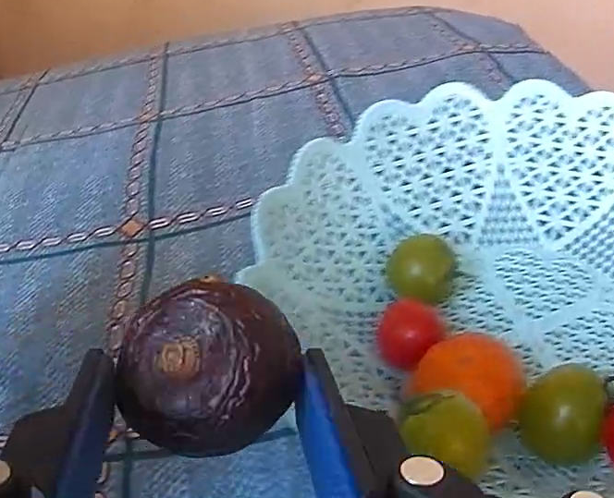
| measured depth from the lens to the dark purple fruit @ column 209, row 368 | 4.2 inches |
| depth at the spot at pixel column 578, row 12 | 43.2 inches |
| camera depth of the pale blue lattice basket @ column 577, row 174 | 9.9 inches |
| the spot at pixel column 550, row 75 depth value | 14.9 inches |
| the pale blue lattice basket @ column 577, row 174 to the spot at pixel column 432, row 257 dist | 3.7 inches |
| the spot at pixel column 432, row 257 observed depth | 8.7 inches |
